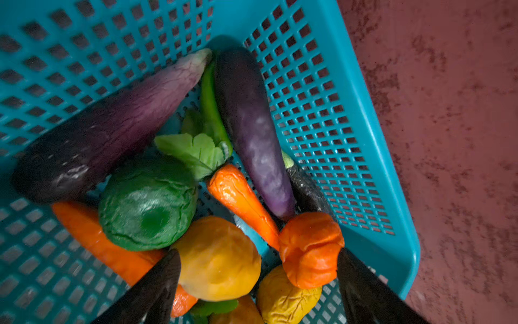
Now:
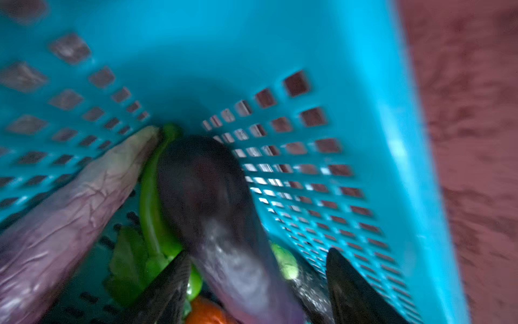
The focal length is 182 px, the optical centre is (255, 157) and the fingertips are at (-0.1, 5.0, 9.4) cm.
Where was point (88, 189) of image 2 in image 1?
[184, 66]
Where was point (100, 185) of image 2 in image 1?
[188, 66]
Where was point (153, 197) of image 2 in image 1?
[210, 89]
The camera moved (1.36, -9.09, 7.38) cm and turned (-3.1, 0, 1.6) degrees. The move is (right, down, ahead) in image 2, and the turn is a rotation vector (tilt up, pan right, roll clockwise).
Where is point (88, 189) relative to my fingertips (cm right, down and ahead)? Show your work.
Same point in image 1: (184, 66)
Lens distortion: small, but non-square pixels can throw off triangulation
Depth: about 8.1 cm
Right of the camera = (x - centre x) * depth / focal length = (88 - 255) * 8.1 / 182 = -7.4 cm
Down from the camera = (y - centre y) * depth / focal length = (189 - 157) * 8.1 / 182 = 1.4 cm
Offset = (right, down, depth) - fingertips = (-7.4, 1.4, 8.1) - (-0.1, 5.0, 9.4) = (-7.3, -3.6, -1.3) cm
Would closing now pinch that exact spot? no
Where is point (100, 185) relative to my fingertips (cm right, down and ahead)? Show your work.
Same point in image 1: (188, 66)
Lens distortion: small, but non-square pixels can throw off triangulation
Depth: about 8.4 cm
Right of the camera = (x - centre x) * depth / focal length = (100 - 255) * 8.4 / 182 = -7.2 cm
Down from the camera = (y - centre y) * depth / focal length = (185 - 157) * 8.4 / 182 = 1.3 cm
Offset = (right, down, depth) - fingertips = (-7.2, 1.3, 8.4) - (-0.1, 5.0, 9.4) = (-7.1, -3.7, -1.0) cm
Would closing now pinch that exact spot? no
